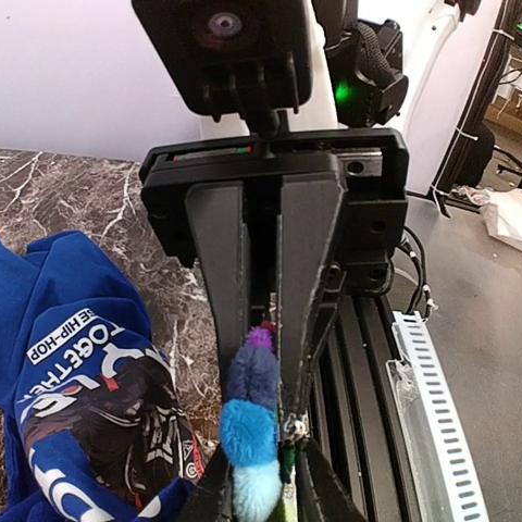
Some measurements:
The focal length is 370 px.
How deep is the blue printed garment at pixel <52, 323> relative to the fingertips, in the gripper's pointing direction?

Something like 5.3 in.

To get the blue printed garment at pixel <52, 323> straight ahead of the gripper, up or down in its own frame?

Move the gripper down.

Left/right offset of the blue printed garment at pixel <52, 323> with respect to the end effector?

Looks like 5.7 in left.

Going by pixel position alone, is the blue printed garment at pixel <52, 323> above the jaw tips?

Yes.

